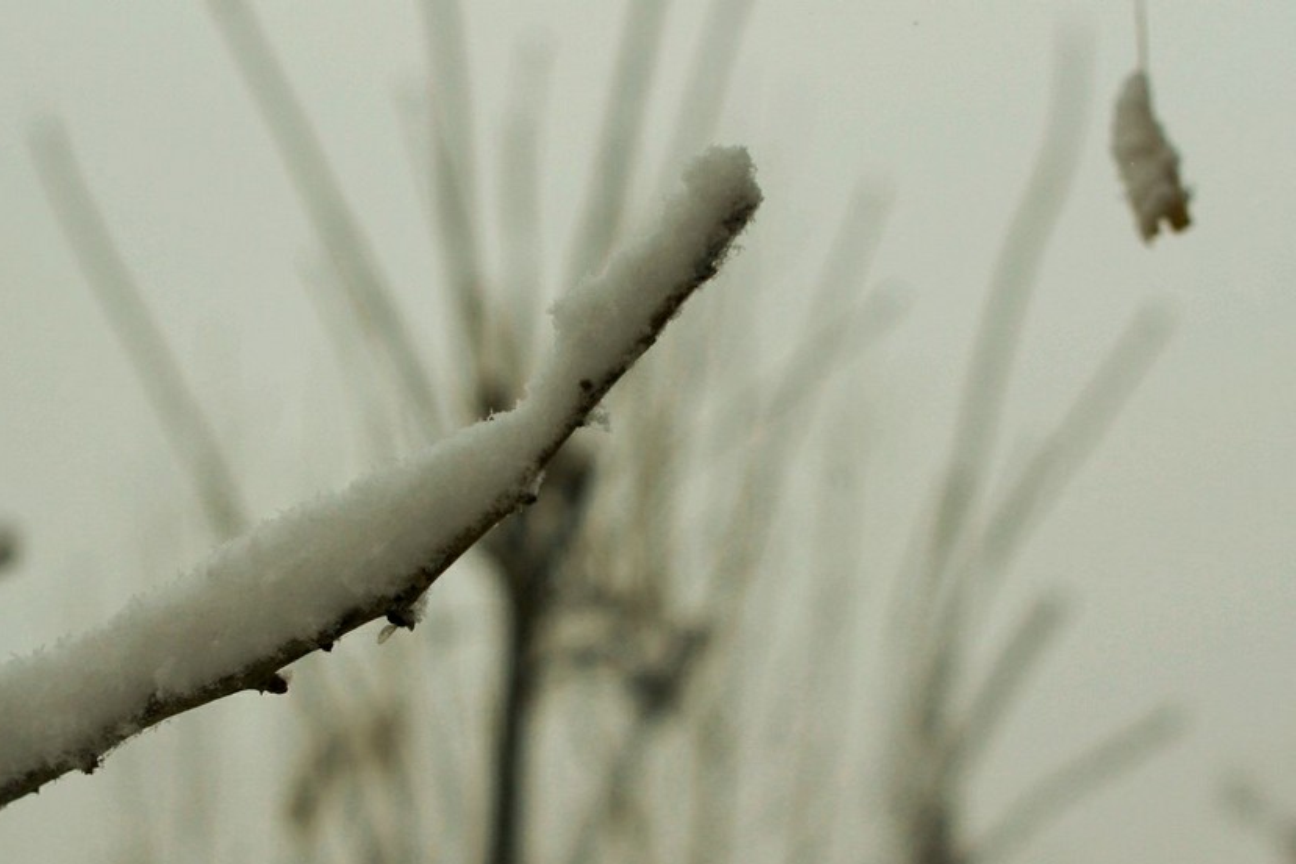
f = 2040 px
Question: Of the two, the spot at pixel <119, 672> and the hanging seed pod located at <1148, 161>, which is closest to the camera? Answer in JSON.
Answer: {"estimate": "spot at pixel <119, 672>"}

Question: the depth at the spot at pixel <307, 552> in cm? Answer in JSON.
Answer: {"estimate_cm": 34.6}

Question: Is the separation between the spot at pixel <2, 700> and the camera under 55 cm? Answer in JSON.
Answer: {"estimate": true}

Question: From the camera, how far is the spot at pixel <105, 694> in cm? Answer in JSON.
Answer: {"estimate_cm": 34.9}

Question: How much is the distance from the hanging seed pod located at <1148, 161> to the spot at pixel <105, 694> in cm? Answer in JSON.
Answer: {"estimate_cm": 24.0}

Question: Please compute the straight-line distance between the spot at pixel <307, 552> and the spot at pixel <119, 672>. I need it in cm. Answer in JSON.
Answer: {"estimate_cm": 3.8}

